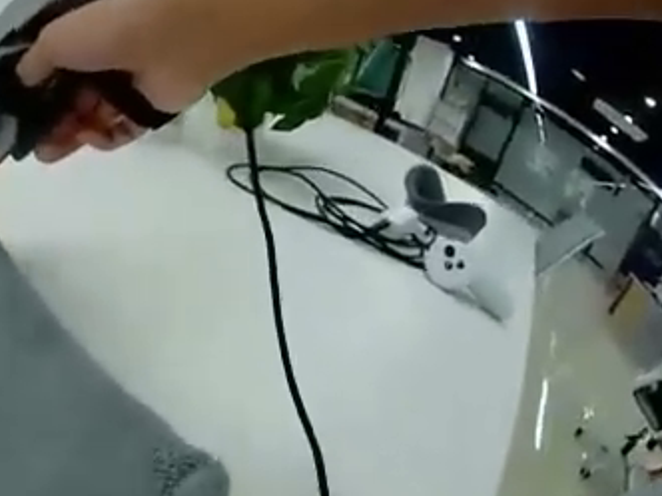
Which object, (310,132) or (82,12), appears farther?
(310,132)

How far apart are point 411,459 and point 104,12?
30.8 cm

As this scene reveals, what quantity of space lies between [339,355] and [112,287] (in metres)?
0.18

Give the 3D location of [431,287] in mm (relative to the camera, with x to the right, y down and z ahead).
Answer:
(127, 44, 521)

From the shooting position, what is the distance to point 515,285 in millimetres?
722

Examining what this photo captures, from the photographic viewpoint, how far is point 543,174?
5600mm

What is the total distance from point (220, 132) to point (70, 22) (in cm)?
64.8

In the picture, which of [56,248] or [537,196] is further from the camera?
[537,196]

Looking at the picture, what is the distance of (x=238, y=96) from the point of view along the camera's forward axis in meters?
0.56

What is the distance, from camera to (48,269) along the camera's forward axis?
0.26m

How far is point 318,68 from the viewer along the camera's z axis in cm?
58.4

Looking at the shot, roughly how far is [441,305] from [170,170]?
1.240 feet

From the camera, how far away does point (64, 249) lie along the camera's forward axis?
0.953 ft

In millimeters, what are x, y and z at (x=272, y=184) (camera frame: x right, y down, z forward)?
(-81, -92, 603)

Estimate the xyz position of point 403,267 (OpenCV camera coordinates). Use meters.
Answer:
(0.092, 0.022, 0.532)

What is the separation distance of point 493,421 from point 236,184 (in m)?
0.42

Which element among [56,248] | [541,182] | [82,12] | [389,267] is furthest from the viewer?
[541,182]

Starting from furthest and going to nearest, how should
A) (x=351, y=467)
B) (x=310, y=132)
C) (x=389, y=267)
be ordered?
(x=310, y=132) → (x=389, y=267) → (x=351, y=467)

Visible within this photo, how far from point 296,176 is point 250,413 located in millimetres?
495

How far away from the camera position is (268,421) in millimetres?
232

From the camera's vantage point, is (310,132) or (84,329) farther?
(310,132)

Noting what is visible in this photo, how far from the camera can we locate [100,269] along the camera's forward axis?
28.8 cm

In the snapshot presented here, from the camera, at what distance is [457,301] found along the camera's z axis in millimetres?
522
